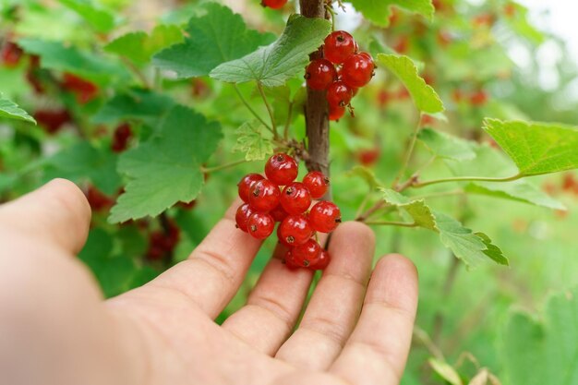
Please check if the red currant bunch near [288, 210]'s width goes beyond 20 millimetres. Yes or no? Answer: Yes
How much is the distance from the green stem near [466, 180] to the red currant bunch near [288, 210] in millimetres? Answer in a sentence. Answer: A straight line from the green stem near [466, 180] to the red currant bunch near [288, 210] would be 60 millimetres long.
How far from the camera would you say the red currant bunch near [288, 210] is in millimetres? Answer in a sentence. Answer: The red currant bunch near [288, 210] appears at a camera distance of 204 millimetres.
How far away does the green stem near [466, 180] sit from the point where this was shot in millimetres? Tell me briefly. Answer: The depth of the green stem near [466, 180] is 217 millimetres.
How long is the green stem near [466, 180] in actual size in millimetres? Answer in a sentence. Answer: At full length, the green stem near [466, 180] measures close to 38 millimetres.
